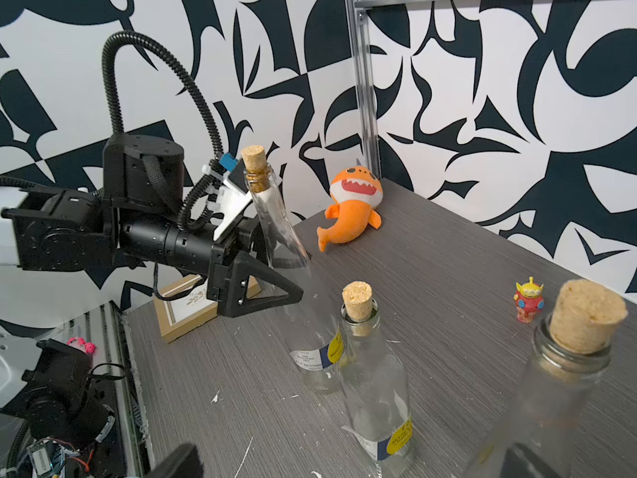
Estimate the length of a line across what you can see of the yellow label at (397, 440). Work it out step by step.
Actual size ≈ 3.5 cm
Opposite edges: (387, 451), (412, 426)
Size in pixels = √((412 − 387)² + (451 − 426)²) = 35 px
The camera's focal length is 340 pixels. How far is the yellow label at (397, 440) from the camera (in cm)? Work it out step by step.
Distance = focal length × actual size ÷ size in pixels = 340 × 3.5 ÷ 35 = 34.0 cm
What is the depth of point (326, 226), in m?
0.83
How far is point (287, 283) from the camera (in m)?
0.36
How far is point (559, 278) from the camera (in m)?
0.60
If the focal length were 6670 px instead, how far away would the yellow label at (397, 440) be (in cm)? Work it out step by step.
Distance = focal length × actual size ÷ size in pixels = 6670 × 3.5 ÷ 35 = 667.0 cm
